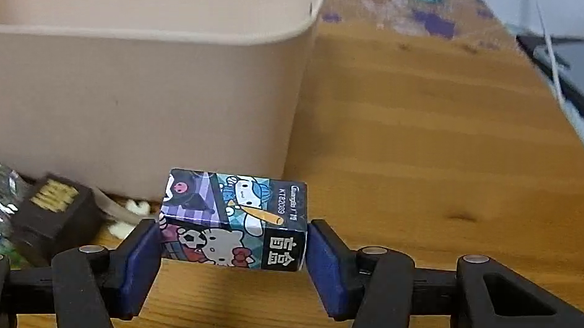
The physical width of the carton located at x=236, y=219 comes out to 2.9 cm.
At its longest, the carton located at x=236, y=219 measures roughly 4.3 cm.
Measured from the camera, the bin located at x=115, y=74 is 20.2 cm away.
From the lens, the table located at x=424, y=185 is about 29.1 cm away.
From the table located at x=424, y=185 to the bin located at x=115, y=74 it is 21.2 cm.
